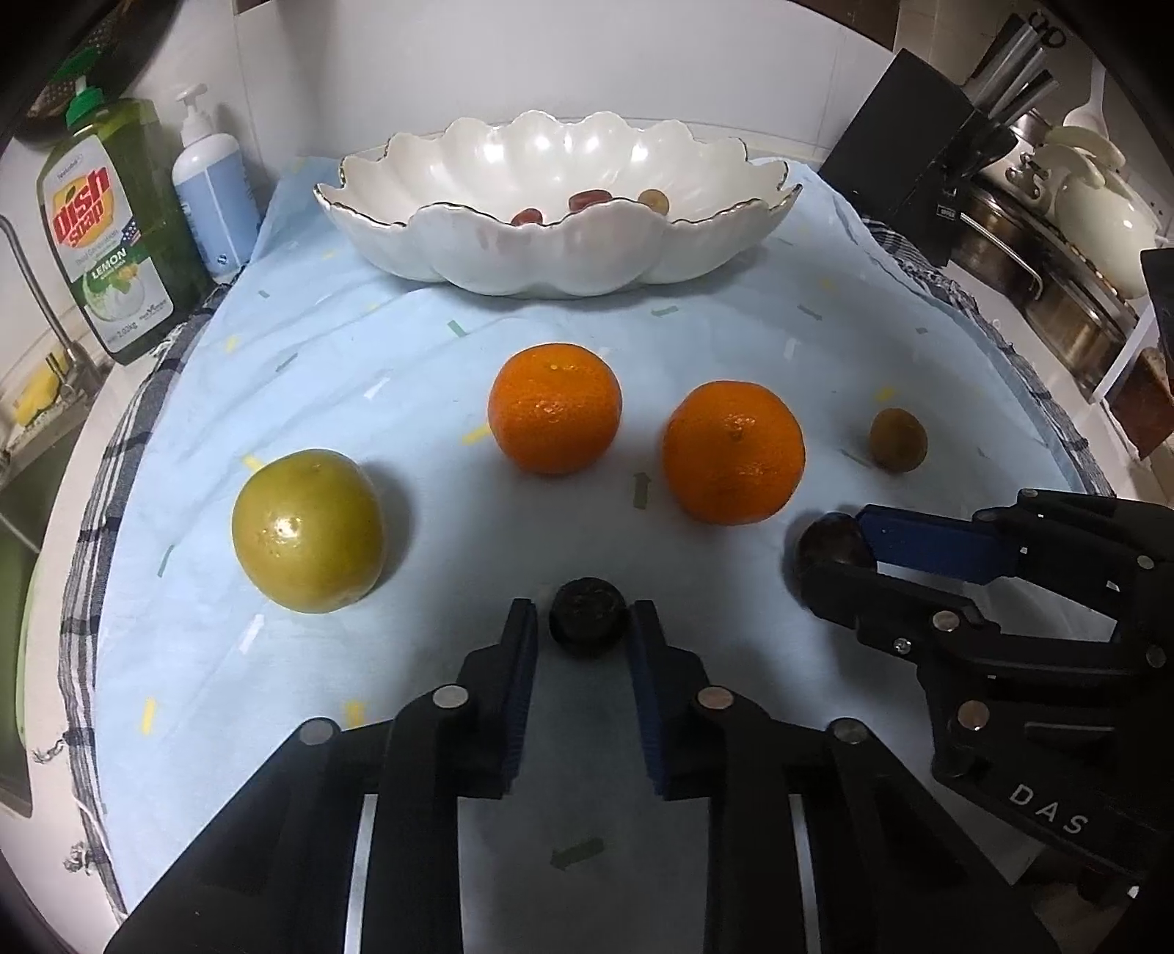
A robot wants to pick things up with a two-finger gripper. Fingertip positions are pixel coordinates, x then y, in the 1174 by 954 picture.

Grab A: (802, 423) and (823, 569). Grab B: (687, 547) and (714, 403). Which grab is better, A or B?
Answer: B

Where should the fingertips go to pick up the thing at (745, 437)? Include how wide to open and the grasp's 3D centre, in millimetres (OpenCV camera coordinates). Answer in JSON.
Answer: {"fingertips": [[615, 453], [820, 481]], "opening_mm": 75, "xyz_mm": [48, -11, 147]}

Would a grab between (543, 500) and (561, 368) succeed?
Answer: Yes

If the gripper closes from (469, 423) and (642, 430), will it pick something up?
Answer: Yes

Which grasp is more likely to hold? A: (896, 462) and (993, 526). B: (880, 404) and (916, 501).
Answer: B

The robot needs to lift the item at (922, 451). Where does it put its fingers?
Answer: [[851, 409], [931, 487]]

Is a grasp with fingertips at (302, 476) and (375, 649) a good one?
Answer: Yes

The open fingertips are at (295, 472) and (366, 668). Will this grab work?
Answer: Yes

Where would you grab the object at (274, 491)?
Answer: [[247, 616], [417, 484]]

